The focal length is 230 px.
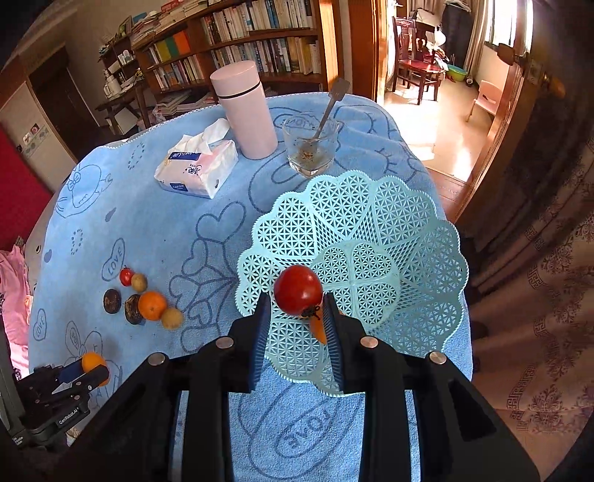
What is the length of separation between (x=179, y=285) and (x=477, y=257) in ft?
3.85

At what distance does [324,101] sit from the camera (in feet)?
1.22

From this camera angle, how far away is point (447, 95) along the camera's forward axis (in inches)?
73.92

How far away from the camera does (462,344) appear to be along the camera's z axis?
0.532 feet

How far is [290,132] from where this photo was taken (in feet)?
1.00

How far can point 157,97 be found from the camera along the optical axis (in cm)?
141.3

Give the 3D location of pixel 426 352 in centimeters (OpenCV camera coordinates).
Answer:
(10.8, 8.9, 14.8)

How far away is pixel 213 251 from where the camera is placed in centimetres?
27.8

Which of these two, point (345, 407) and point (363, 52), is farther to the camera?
point (363, 52)

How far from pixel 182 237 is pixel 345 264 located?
22.3 centimetres

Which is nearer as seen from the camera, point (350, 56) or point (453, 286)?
point (453, 286)

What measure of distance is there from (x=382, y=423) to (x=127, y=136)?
312.9 cm

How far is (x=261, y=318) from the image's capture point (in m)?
0.10

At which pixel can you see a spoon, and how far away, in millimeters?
[310, 149], 268 millimeters

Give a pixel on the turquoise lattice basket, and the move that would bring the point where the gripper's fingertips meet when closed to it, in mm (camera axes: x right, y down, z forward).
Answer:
(372, 222), offset (85, -59, 114)

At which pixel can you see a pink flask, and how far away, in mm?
[247,112], 273 mm

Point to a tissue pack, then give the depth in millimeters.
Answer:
(198,168), 292 millimeters

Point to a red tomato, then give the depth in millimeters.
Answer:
(297, 290), 110 millimeters

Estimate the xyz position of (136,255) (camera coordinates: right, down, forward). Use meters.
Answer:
(-0.250, 0.020, 0.298)

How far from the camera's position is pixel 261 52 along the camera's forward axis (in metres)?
0.89

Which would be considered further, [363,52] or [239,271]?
[363,52]

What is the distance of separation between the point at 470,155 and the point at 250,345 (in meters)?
2.04
